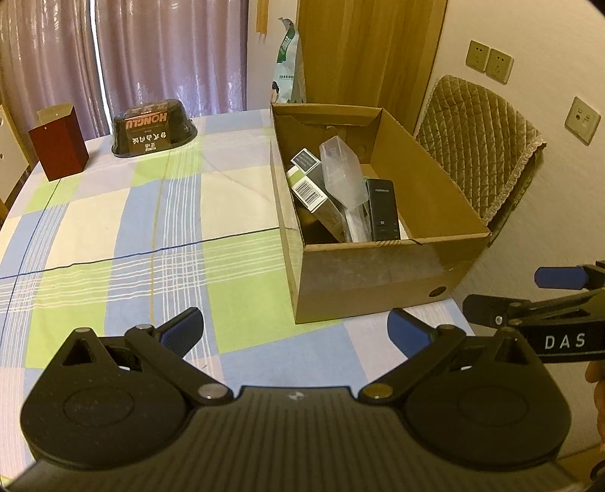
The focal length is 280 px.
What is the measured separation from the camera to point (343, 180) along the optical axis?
0.327 m

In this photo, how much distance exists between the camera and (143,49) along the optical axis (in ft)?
3.466

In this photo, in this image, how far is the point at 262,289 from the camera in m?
0.346

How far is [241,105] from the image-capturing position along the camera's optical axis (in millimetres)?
1466

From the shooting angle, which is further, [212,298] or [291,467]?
[212,298]

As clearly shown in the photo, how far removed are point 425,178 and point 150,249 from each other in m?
0.412

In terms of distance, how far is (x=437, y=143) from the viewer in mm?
774

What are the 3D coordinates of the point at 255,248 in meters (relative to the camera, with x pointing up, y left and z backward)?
(-0.010, 0.058, -0.392)

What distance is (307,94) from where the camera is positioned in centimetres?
74.8

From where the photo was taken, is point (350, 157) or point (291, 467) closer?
point (291, 467)

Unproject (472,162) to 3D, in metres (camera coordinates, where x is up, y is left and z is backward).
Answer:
(0.219, -0.495, -0.658)

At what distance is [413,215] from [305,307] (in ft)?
0.798

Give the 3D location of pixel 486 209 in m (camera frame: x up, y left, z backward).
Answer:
(0.085, -0.506, -0.623)

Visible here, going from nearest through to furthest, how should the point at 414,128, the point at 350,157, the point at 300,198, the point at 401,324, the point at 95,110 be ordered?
the point at 401,324
the point at 300,198
the point at 350,157
the point at 414,128
the point at 95,110

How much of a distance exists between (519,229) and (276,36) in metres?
0.955

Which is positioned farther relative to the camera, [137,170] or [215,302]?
[137,170]

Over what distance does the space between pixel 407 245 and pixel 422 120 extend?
0.772 metres

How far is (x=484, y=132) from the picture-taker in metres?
0.600

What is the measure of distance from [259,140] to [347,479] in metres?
0.628

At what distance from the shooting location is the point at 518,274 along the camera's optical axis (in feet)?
2.055

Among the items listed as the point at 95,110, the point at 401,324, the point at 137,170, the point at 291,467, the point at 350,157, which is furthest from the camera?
the point at 95,110

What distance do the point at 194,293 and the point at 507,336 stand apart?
329mm

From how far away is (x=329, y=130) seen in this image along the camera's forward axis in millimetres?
485
